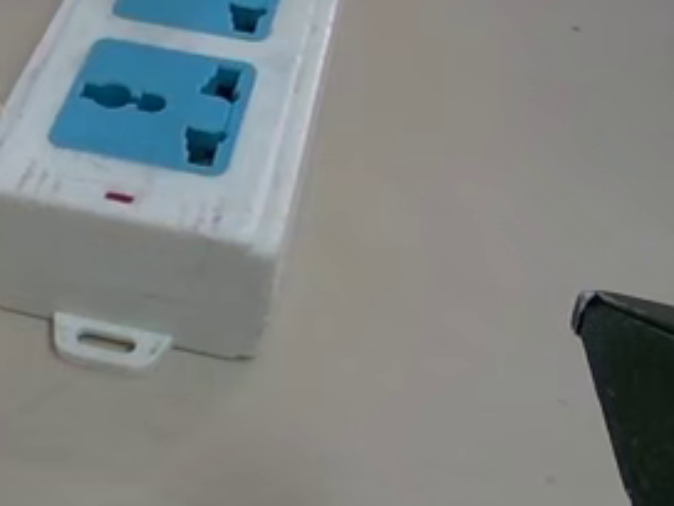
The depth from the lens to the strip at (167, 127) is 18 cm.
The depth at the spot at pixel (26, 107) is 18 cm.
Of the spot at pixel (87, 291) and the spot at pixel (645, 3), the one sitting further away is the spot at pixel (645, 3).
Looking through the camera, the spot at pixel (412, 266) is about 21 cm away.
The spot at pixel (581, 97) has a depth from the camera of 25 cm.
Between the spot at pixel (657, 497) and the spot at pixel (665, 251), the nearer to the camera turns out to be the spot at pixel (657, 497).
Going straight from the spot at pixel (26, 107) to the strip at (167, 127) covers 3 cm.
